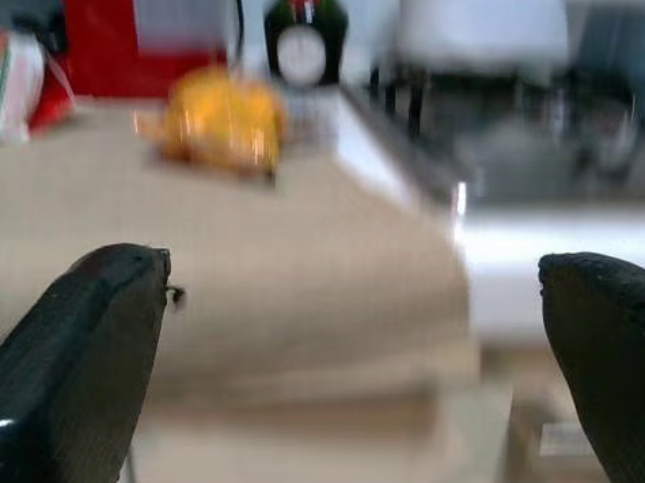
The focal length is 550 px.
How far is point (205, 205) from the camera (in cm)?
27.1
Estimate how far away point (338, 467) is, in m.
0.279
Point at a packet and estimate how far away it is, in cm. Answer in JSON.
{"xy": [213, 117], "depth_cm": 30.9}
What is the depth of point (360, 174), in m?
0.334
